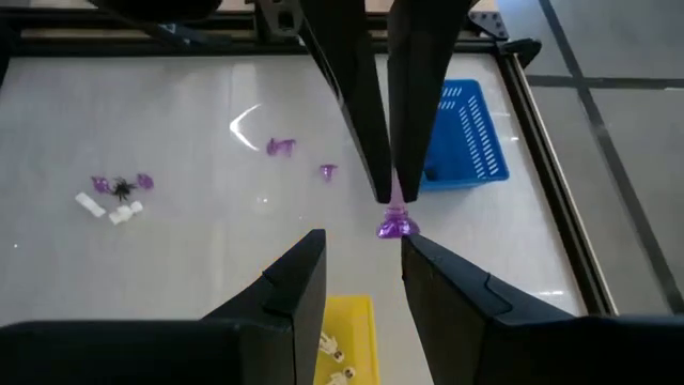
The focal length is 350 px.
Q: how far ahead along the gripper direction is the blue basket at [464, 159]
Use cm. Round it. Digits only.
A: 38
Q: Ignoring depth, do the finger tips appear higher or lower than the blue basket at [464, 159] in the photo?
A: lower
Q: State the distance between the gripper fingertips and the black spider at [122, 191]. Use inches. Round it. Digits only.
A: 16
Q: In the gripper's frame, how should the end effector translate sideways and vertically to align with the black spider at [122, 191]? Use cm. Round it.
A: left by 27 / down by 9
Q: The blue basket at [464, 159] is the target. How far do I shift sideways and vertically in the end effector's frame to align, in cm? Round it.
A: right by 16 / down by 7
